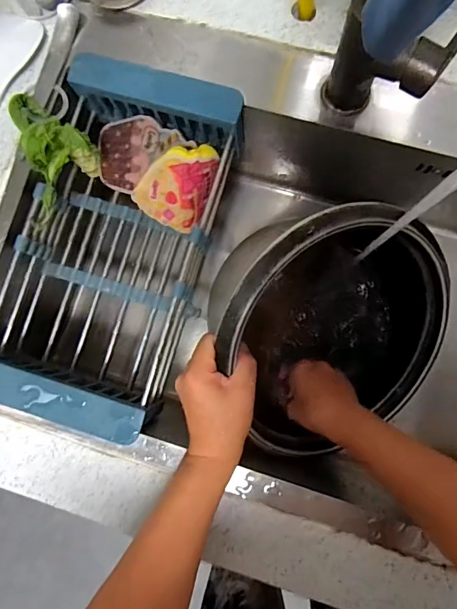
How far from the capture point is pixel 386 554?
0.398 m

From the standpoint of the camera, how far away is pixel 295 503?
410 mm

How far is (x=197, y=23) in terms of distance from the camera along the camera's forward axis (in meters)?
0.448

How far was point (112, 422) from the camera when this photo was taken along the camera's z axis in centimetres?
42.4

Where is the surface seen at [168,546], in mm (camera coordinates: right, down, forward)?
(-46, 183, 335)

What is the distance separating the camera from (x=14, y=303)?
0.484 m

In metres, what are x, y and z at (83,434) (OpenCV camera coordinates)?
(-0.143, 0.127, 0.427)

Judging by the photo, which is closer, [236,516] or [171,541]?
[171,541]

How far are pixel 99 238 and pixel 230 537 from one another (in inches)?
14.14

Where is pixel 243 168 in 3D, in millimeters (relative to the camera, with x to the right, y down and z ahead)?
(21, -189, 583)

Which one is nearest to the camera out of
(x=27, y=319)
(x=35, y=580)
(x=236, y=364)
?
(x=236, y=364)

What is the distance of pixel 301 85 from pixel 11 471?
1.864 feet

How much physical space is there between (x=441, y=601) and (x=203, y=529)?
0.743ft

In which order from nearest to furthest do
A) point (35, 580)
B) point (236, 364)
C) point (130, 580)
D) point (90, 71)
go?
point (130, 580), point (236, 364), point (90, 71), point (35, 580)

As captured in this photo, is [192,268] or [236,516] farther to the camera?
[192,268]

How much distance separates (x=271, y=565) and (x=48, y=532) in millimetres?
1075

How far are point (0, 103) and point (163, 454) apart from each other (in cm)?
40.9

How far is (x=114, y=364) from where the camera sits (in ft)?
2.103

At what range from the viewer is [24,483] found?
42.3cm

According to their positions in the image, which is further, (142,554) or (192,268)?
(192,268)

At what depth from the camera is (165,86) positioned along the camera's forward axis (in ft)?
1.484

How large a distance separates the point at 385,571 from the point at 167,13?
0.600m

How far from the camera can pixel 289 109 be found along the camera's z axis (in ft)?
1.934
